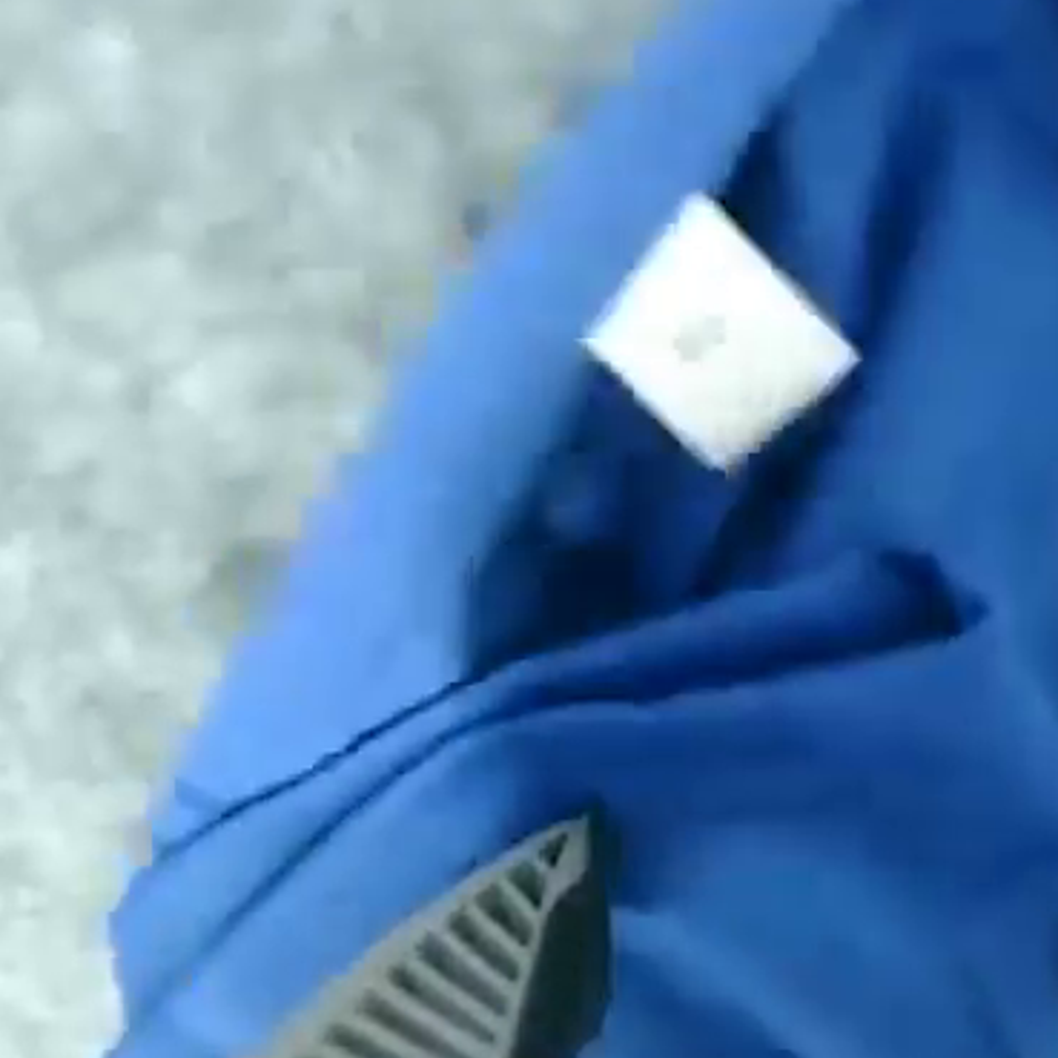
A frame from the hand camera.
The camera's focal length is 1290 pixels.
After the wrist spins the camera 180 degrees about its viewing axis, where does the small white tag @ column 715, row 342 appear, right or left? left
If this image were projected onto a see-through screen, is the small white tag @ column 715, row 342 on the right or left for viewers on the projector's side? right
